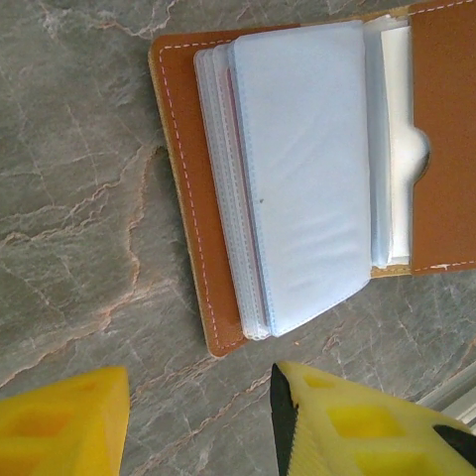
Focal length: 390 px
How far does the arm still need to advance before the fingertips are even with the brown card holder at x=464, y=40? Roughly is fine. approximately 8 cm
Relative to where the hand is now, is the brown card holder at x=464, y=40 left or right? right
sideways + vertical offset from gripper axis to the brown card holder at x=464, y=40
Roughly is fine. right: 9 cm, up: 8 cm
